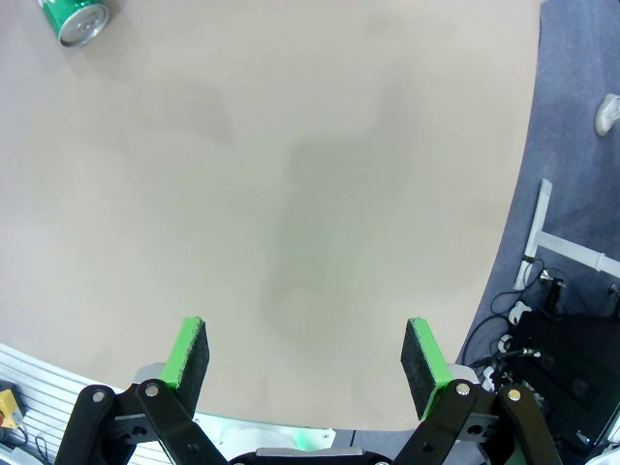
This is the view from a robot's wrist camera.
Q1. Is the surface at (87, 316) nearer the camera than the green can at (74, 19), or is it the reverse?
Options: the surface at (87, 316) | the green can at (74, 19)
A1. the green can at (74, 19)

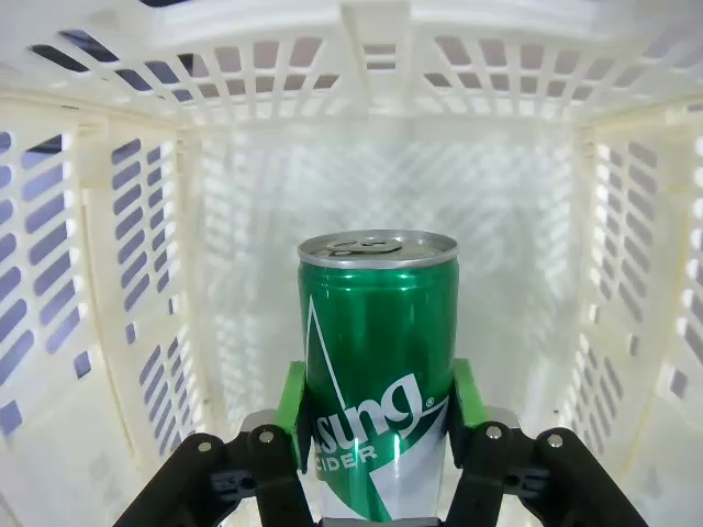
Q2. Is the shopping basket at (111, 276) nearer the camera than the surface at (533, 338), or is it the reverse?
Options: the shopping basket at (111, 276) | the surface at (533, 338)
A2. the shopping basket at (111, 276)

